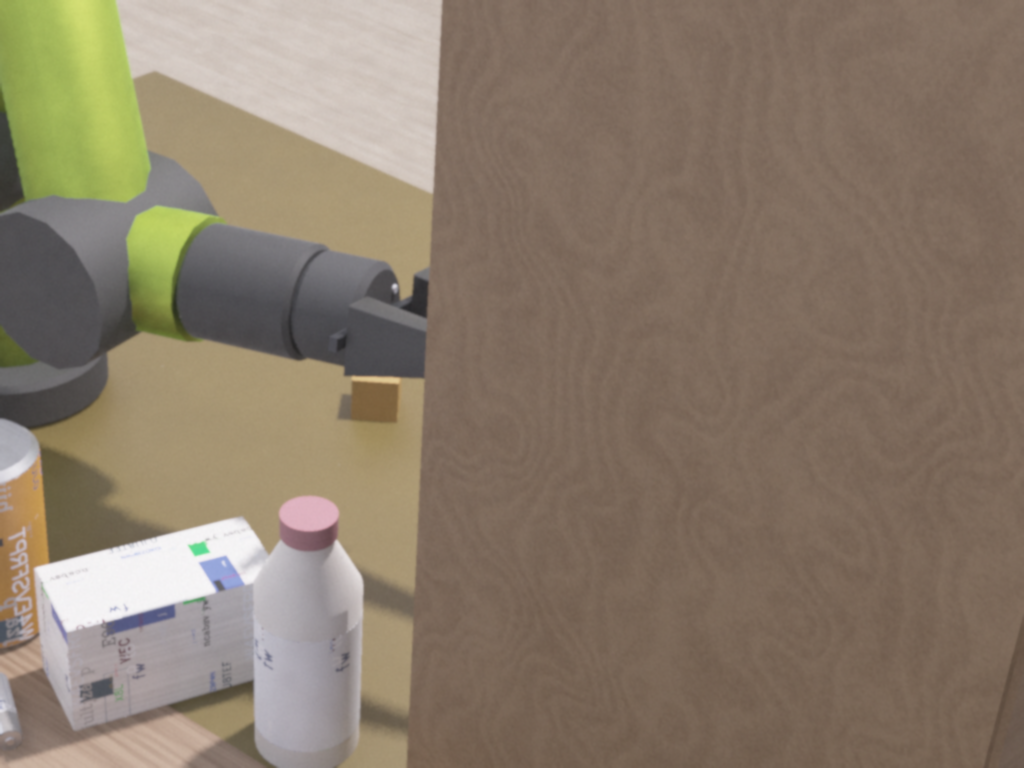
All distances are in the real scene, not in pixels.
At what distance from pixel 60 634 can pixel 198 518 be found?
20.5 cm

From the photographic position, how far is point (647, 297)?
0.729 metres

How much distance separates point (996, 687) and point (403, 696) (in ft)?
1.627

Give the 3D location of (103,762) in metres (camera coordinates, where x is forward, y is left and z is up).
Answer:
(1.033, 0.219, -0.203)

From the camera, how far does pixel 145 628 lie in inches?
40.87

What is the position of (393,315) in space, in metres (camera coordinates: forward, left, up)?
(1.038, 0.064, 0.037)

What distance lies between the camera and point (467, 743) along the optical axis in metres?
0.929

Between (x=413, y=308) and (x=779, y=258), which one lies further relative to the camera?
(x=413, y=308)

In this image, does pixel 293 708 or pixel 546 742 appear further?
pixel 293 708

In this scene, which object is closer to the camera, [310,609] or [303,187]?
[310,609]

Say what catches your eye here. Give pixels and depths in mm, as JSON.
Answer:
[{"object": "bottle", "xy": [307, 642], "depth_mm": 990}, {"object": "block", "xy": [375, 399], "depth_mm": 1323}]

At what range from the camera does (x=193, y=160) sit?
5.435ft

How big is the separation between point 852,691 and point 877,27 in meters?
0.251

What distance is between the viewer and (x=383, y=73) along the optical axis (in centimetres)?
393.1

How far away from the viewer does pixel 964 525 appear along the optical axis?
2.126 feet

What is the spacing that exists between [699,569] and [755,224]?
154 mm

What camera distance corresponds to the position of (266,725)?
1.031 m

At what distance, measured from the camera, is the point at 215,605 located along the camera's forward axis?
1054 mm
